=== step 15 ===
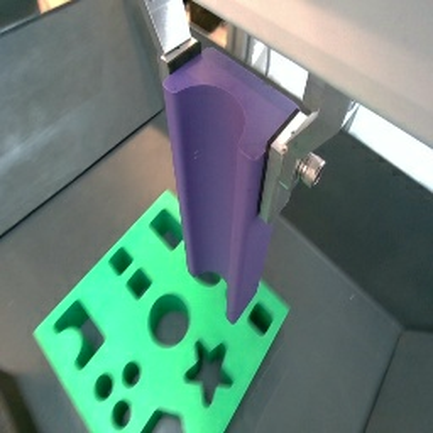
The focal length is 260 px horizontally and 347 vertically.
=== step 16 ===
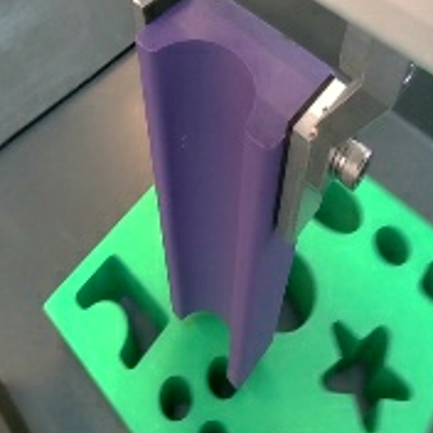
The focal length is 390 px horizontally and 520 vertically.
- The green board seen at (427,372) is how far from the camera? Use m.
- about 0.25 m
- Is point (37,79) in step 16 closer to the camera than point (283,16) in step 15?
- no
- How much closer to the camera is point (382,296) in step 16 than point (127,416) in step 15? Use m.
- 0.04 m
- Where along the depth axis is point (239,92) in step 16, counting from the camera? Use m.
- about 0.13 m
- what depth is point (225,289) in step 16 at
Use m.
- about 0.20 m
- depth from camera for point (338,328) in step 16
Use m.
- about 0.27 m
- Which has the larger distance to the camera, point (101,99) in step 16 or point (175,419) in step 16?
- point (101,99) in step 16
